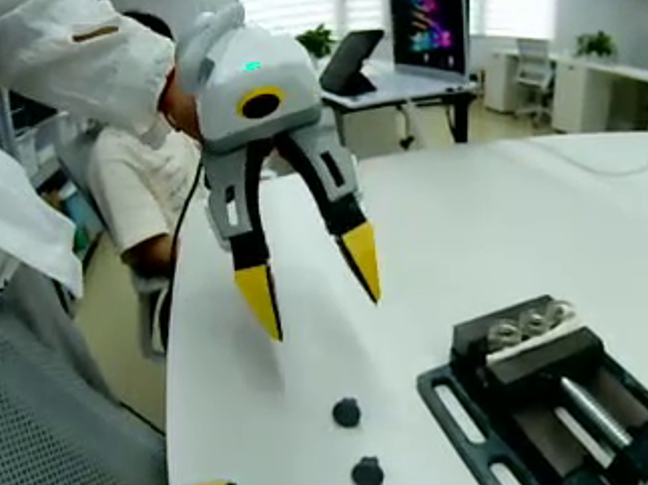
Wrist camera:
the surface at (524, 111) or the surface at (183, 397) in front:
the surface at (183, 397)
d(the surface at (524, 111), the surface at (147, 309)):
4219 millimeters
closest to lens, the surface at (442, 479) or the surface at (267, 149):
the surface at (442, 479)
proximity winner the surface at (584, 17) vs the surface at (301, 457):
the surface at (301, 457)
